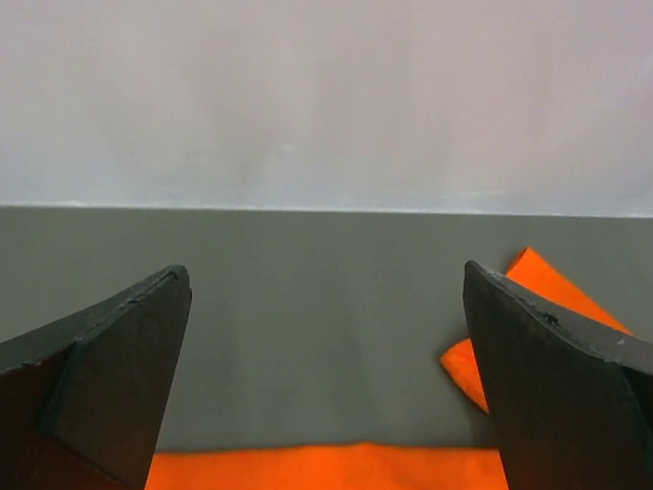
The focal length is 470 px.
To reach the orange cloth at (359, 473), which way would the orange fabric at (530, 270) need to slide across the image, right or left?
left
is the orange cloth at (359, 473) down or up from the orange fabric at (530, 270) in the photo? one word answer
down
